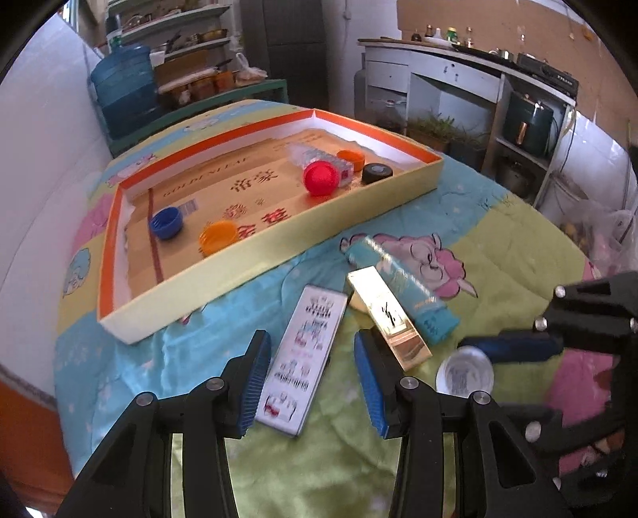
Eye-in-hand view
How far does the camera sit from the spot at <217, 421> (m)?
0.06 metres
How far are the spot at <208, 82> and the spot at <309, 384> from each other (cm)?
117 centimetres
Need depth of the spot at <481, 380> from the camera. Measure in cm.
9 centimetres
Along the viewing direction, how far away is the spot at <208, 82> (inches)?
29 inches
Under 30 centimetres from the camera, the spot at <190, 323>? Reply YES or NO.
YES
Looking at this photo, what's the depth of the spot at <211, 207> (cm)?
21 centimetres
